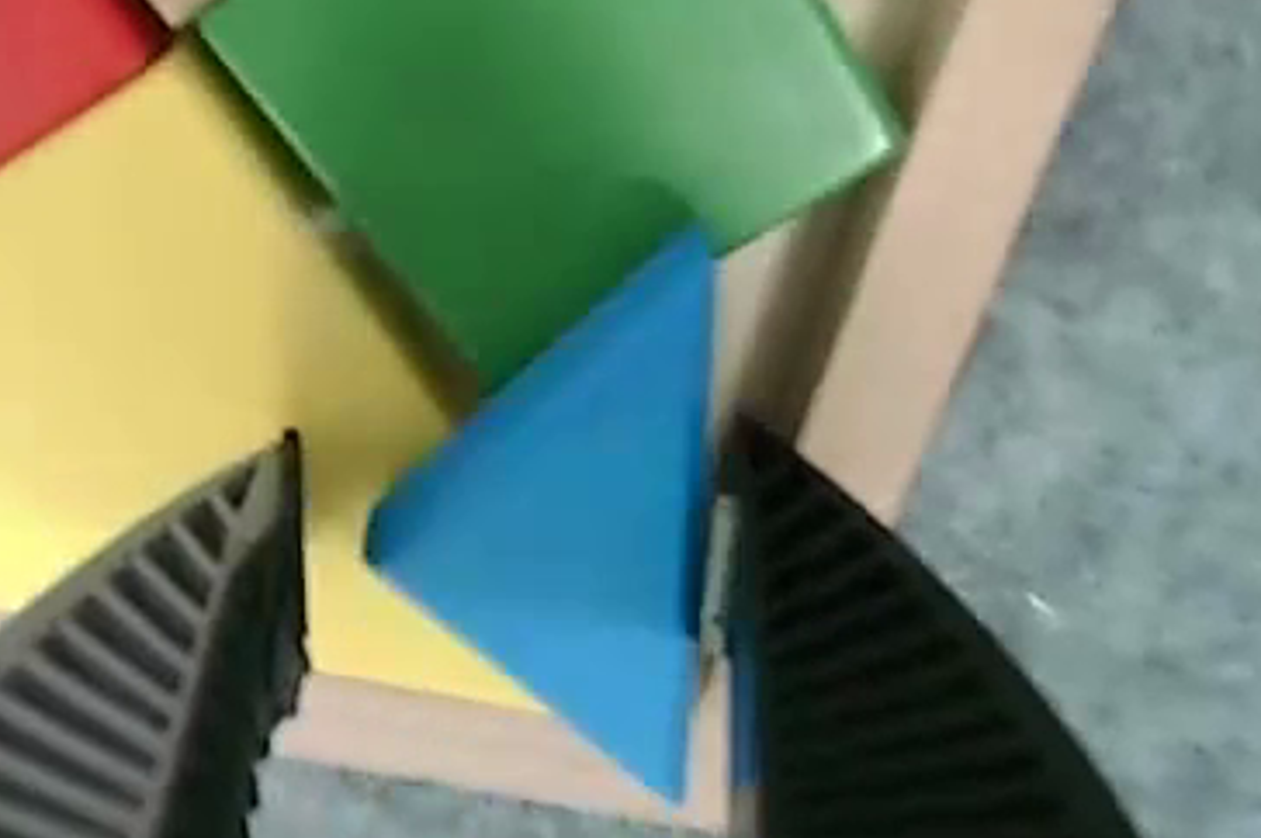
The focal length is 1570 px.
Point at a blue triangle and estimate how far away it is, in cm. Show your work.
Position in the image: (566, 500)
Edges: (381, 500), (703, 520)
Apparent size = √((703 − 381)² + (520 − 500)²) = 323 px
True size ≈ 2.2 cm
Depth = focal length × true size / apparent size = 1570 × 2.2 / 323 = 10.7 cm
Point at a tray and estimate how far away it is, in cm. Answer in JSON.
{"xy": [1034, 46], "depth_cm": 9.9}
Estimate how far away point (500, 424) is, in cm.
10.2
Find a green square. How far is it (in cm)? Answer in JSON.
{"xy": [528, 32], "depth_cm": 9.7}
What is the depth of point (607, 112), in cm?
10.0
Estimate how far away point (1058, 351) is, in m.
0.116
